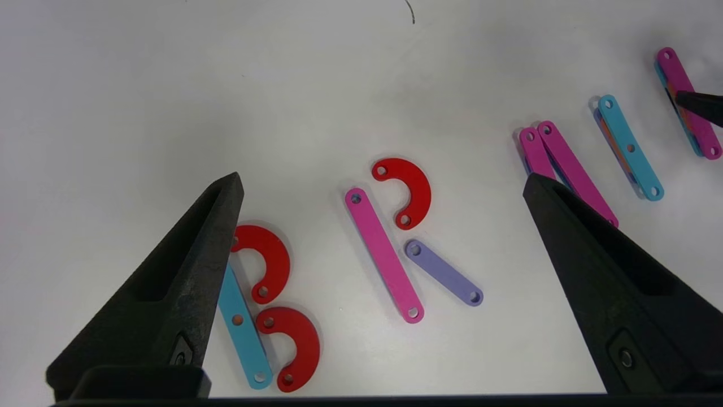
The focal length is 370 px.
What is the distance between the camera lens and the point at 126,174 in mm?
318

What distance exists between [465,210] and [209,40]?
29.1cm

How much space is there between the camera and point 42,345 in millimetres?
295

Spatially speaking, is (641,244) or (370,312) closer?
(370,312)

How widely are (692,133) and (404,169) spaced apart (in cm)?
31.8

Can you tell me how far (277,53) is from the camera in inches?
13.65

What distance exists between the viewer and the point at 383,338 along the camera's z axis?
32.9cm

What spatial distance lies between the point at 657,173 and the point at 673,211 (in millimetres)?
43

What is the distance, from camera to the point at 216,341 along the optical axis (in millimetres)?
311

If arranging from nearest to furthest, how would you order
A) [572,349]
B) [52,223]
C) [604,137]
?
[52,223]
[572,349]
[604,137]

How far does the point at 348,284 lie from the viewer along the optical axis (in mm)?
331

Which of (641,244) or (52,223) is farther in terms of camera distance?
(641,244)

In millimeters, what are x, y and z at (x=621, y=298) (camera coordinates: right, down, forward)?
(60, 22, 81)

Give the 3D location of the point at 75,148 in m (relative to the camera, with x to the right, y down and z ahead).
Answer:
(-0.247, -0.045, 0.315)

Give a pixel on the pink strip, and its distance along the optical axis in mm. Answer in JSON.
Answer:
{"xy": [675, 70], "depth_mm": 387}

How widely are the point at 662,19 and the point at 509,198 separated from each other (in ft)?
0.92

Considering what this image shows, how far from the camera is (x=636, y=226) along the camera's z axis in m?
0.37

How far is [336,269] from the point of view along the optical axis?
0.33 meters
